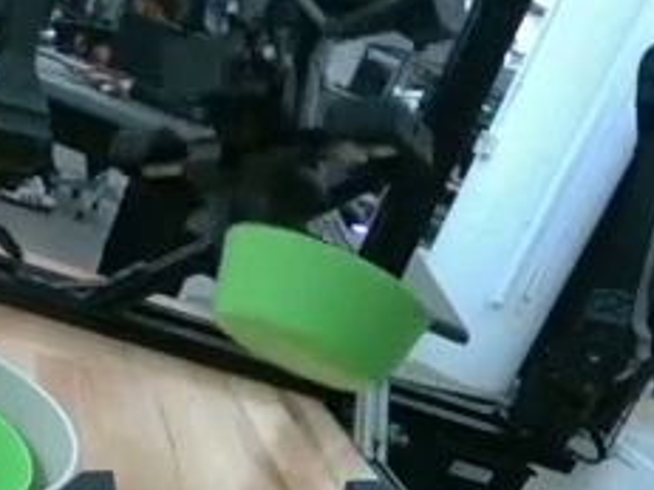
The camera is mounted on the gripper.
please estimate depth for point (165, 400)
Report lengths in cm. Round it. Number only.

68

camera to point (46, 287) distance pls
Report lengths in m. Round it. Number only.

0.76

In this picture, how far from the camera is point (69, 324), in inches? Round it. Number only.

30

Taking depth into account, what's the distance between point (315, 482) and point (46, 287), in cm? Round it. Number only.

29

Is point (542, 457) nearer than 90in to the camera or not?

yes

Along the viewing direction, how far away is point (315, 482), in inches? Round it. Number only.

26

